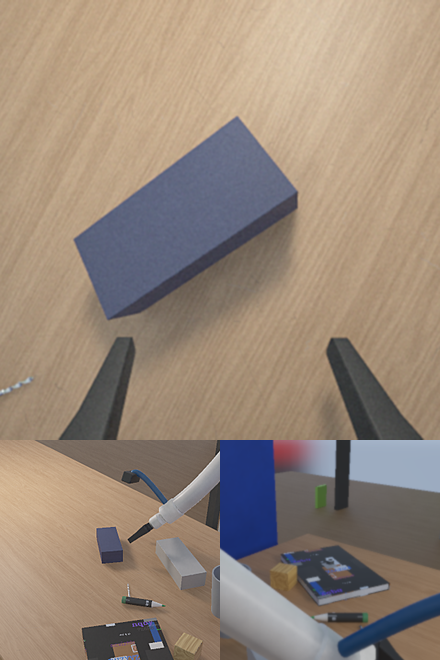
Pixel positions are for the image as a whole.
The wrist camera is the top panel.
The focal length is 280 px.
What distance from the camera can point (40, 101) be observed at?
0.773 feet

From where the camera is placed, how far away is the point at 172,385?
16.2cm

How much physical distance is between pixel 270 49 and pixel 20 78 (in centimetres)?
22.6

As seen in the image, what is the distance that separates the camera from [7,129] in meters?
0.24

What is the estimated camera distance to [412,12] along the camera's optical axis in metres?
0.17

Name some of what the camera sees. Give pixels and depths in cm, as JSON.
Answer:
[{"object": "block", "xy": [184, 220], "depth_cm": 14.3}]

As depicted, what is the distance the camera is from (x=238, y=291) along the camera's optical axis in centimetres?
16.3

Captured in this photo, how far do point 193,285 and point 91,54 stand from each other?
0.689ft

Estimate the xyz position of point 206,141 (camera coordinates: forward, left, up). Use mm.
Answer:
(149, 8, 41)

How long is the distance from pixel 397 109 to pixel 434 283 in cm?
9.3

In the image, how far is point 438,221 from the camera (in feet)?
0.48

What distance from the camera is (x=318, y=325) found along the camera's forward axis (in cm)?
15.0

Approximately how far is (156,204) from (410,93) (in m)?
0.15

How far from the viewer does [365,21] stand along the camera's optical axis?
17.6 centimetres

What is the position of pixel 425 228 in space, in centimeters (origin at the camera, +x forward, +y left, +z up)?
(14.7, -10.1, -0.4)
